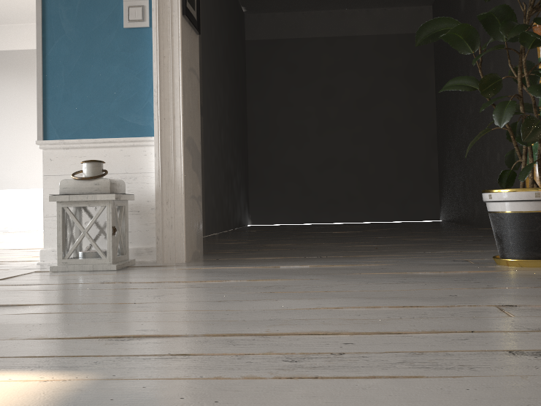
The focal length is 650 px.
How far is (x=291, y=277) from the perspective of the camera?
2.27m

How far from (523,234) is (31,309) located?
1.72 m

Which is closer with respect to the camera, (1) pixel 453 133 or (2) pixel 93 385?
(2) pixel 93 385

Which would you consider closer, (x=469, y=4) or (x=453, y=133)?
(x=469, y=4)

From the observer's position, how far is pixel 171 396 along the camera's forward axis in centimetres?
88

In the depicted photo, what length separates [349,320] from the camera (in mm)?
1389

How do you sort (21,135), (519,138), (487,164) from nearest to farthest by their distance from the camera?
(519,138) < (487,164) < (21,135)

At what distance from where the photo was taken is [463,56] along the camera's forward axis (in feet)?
22.8

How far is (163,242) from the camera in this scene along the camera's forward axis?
3.03m

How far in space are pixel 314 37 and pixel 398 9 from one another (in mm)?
1245

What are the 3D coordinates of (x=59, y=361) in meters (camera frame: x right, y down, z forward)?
(-0.36, 0.27, 1.12)

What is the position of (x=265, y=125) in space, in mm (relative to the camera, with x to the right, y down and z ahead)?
(-71, -1097, 9075)

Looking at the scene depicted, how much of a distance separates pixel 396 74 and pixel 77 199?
22.7 ft

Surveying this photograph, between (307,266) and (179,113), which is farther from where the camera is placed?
(179,113)

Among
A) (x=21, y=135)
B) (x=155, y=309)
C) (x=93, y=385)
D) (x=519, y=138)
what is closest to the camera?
(x=93, y=385)

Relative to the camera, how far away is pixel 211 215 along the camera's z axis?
615 centimetres

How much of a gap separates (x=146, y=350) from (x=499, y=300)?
0.91m

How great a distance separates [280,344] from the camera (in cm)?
119

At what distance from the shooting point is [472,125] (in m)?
6.64

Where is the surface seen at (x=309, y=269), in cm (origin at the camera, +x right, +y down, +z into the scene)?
(16, 26, 259)

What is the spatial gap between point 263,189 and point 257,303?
739 cm

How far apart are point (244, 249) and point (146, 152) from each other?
1.05 meters

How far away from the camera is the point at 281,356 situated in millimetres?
1094
